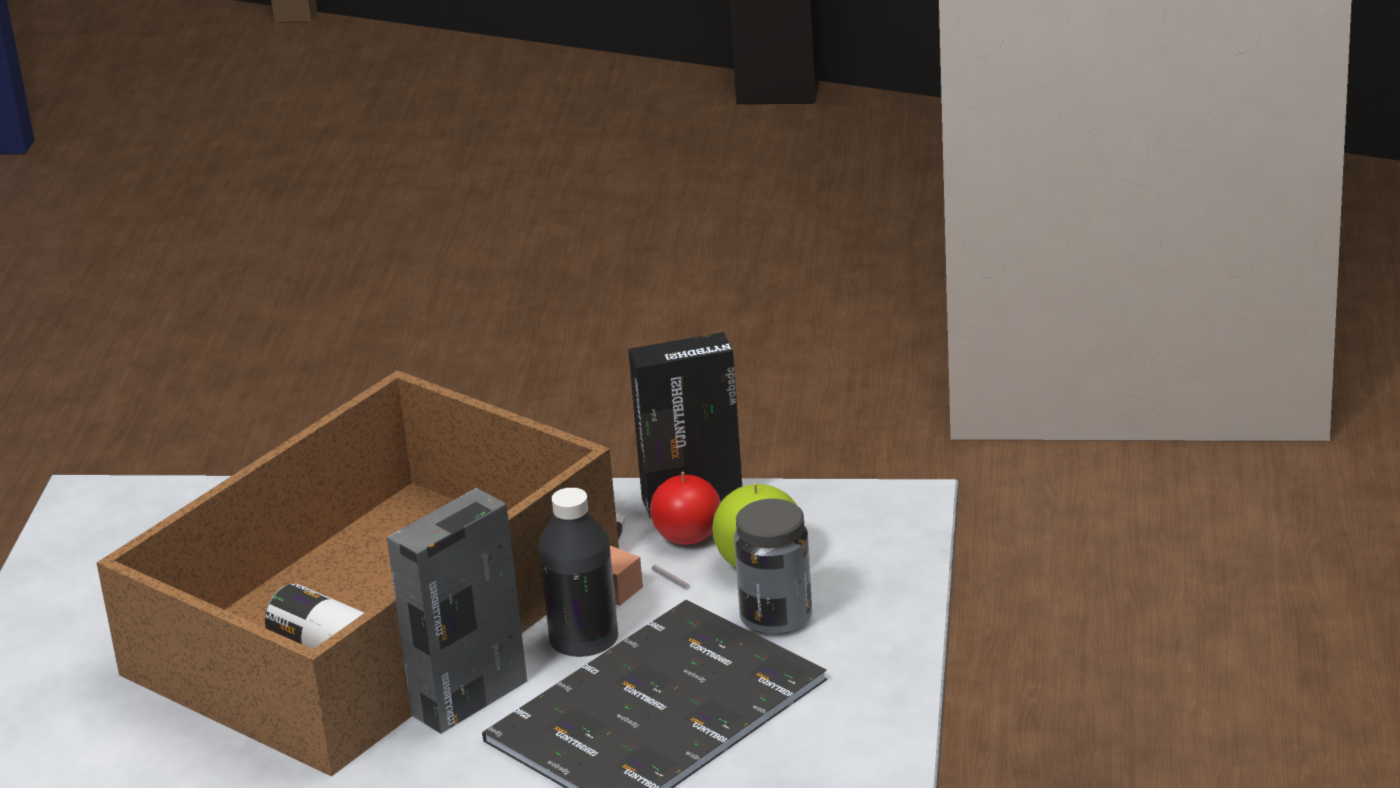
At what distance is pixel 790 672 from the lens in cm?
258.8

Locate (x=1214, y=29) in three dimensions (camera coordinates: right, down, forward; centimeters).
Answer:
(67.8, -48.0, 399.5)

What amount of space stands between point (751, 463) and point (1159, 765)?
887 millimetres

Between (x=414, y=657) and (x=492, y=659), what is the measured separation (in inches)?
2.85

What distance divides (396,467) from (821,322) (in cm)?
188.5

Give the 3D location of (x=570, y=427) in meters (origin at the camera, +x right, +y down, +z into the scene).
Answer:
(-0.191, 0.049, 4.474)

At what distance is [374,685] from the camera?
2535 millimetres

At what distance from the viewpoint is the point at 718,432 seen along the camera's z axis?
279.6cm

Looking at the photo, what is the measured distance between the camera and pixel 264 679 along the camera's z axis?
2521 millimetres

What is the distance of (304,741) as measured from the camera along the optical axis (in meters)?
2.525

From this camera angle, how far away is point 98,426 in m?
4.565

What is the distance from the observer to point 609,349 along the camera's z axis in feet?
15.299

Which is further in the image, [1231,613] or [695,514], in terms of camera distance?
[1231,613]

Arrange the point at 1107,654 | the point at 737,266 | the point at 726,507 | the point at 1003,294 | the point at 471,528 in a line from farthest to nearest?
the point at 737,266
the point at 1003,294
the point at 1107,654
the point at 726,507
the point at 471,528

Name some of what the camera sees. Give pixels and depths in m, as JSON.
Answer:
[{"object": "book", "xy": [656, 704], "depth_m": 2.561}, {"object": "bottle", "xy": [577, 578], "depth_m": 2.603}]

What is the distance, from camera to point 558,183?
5158mm

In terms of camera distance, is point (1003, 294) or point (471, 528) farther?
point (1003, 294)

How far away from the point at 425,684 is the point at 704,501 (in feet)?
1.135
